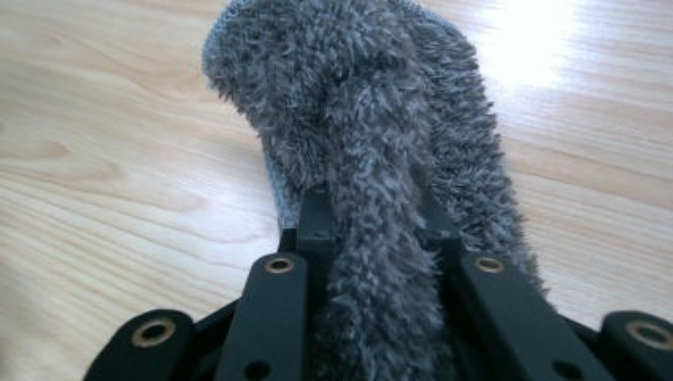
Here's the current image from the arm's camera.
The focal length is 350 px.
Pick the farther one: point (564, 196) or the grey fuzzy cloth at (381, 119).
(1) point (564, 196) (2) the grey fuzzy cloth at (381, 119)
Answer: (1)
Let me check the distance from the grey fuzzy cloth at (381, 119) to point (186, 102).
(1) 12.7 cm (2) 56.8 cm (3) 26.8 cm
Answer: (1)
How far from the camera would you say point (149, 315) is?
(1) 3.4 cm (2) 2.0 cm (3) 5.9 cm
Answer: (3)
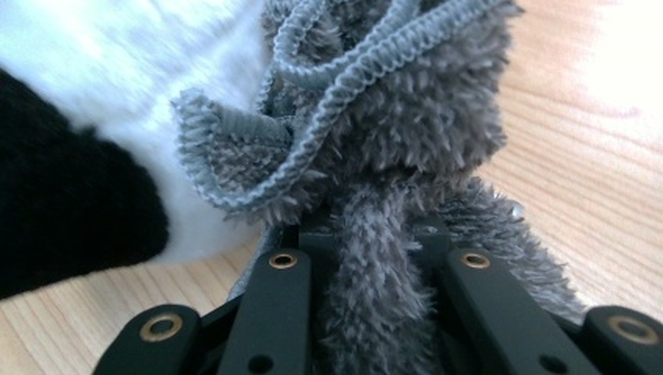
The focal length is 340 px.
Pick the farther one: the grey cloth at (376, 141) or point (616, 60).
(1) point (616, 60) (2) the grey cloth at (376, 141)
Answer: (1)
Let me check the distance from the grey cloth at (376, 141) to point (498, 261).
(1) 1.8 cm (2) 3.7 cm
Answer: (2)
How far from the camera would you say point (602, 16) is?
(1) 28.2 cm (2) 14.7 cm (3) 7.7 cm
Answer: (2)
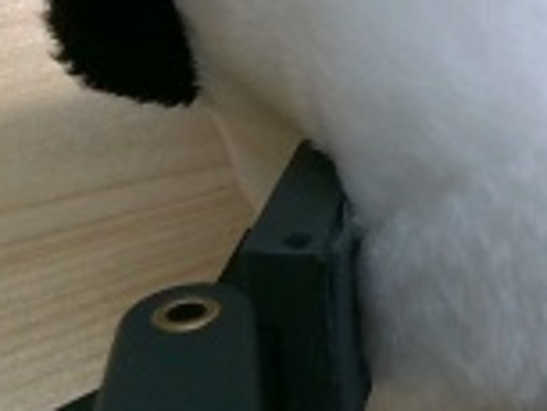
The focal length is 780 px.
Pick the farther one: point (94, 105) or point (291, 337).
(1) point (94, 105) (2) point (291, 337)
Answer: (1)
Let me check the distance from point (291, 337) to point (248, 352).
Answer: 1.0 cm
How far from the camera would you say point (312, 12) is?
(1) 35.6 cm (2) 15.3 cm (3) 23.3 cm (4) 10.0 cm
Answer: (4)
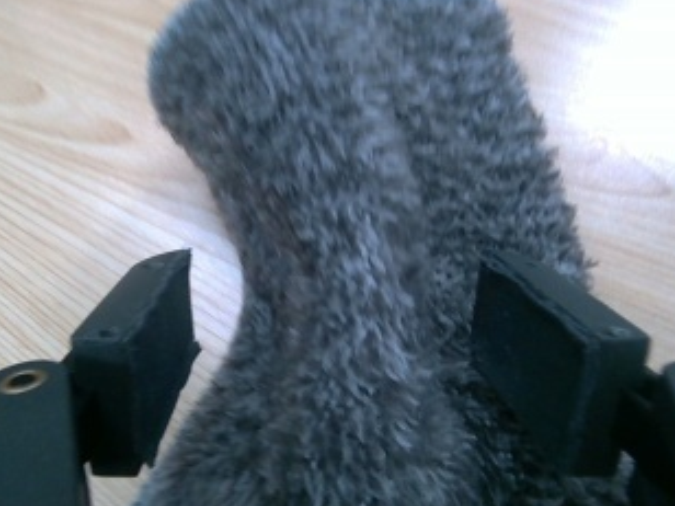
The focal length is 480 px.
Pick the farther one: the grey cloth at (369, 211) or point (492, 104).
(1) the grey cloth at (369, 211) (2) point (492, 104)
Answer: (2)
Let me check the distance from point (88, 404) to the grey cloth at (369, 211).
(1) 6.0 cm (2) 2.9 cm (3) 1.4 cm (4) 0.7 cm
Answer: (1)
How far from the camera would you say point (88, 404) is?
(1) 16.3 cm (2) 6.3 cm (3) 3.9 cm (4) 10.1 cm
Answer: (2)
